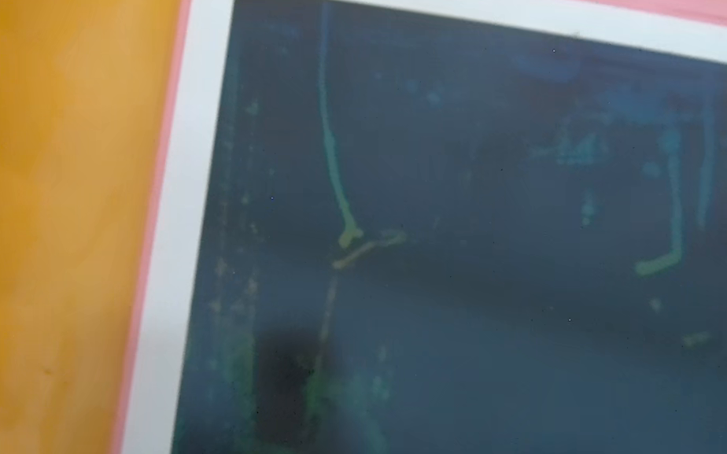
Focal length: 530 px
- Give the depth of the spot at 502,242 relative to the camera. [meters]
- The camera is 0.109 meters from the spot at 502,242.
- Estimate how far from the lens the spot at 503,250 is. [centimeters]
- Its depth is about 10.8 centimeters.
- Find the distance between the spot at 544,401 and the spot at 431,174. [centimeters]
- It comes to 4.8 centimeters.
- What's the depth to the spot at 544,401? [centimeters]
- 10.4 centimeters, roughly.
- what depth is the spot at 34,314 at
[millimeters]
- It's roughly 99 millimeters from the lens.
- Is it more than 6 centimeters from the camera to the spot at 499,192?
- Yep.
